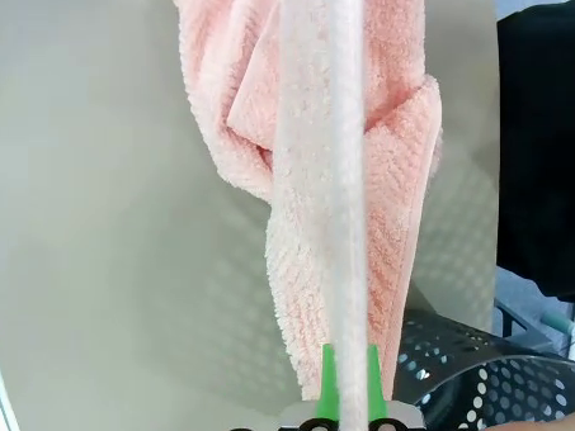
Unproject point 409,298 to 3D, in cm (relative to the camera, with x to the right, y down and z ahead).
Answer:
(14.0, 9.5, 51.3)

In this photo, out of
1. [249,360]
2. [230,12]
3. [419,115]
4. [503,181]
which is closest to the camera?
[419,115]

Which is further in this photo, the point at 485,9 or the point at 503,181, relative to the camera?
the point at 503,181

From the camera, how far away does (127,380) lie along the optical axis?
452 millimetres

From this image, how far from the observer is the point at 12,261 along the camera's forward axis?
0.411 metres

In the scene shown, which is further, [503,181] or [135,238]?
[503,181]

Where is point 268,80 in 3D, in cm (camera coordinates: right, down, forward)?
(-1.7, -11.3, 37.4)

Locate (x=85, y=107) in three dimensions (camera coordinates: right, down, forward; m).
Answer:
(-0.196, -0.107, 0.411)

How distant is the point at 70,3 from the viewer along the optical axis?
39.2cm

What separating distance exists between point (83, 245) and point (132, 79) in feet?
0.550

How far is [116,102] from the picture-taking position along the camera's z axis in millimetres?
417

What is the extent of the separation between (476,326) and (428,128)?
0.335m

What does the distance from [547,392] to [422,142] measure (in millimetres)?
297

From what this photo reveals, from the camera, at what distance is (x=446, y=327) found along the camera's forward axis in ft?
1.335

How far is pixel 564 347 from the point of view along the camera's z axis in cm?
163.4

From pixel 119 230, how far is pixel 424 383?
312mm

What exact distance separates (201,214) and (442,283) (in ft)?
0.945

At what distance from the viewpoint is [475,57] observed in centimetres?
49.1

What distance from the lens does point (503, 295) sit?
5.317 feet

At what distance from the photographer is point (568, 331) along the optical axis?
5.247ft

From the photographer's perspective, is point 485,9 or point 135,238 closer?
point 135,238

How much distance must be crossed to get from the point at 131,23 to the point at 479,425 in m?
0.597

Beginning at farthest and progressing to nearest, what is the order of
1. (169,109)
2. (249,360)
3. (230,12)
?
1. (249,360)
2. (169,109)
3. (230,12)
